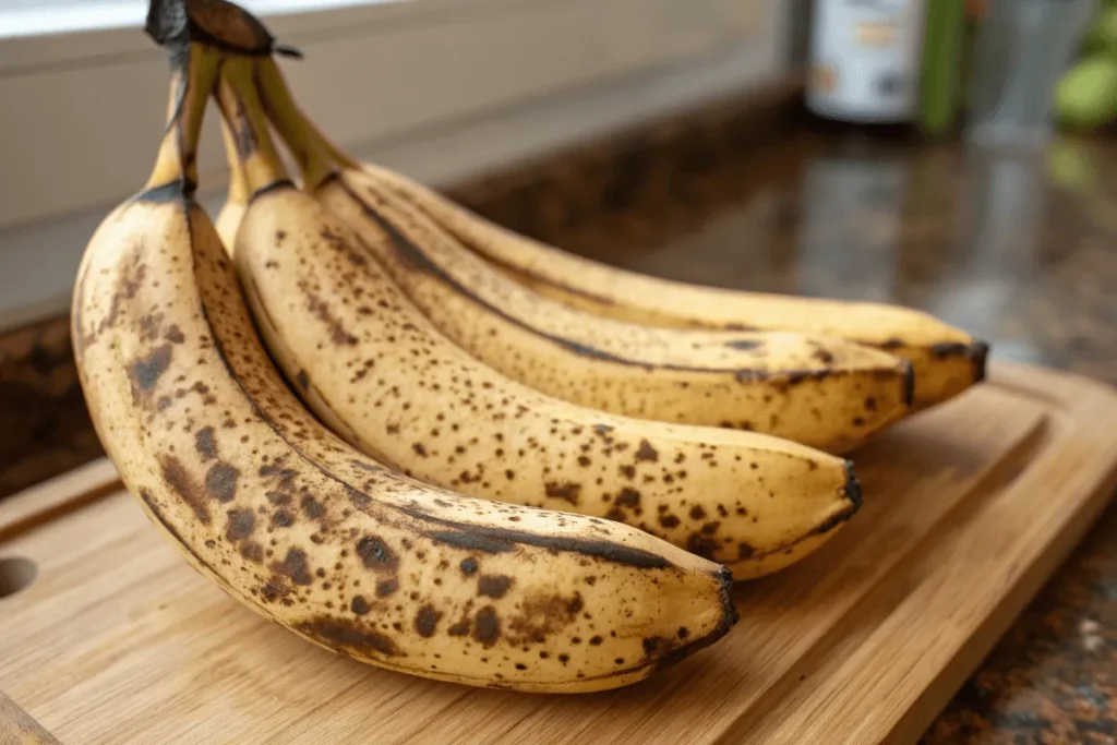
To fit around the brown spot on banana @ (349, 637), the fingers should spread 0.6 centimetres.
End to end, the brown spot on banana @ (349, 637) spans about 2.1 centimetres.
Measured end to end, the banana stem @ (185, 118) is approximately 3.2 centimetres.
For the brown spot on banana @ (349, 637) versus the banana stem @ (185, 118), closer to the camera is the brown spot on banana.
